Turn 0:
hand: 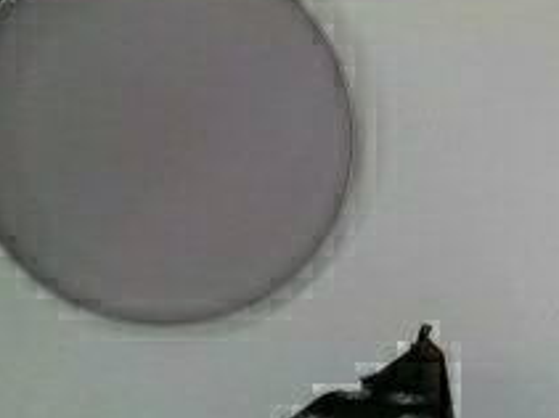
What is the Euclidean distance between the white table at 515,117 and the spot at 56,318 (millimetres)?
316

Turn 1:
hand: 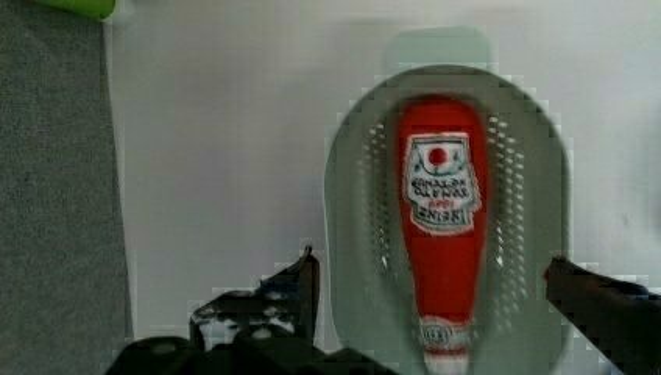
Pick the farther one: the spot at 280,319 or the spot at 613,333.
spot at 613,333

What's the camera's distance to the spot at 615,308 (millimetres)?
130

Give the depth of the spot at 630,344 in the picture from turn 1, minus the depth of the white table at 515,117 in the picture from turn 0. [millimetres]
-383

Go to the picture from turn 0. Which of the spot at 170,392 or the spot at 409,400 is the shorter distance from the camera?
spot at 409,400

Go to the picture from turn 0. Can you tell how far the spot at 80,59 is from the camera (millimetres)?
483

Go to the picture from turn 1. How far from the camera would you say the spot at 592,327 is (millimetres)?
140

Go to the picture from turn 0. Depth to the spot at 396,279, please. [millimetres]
513

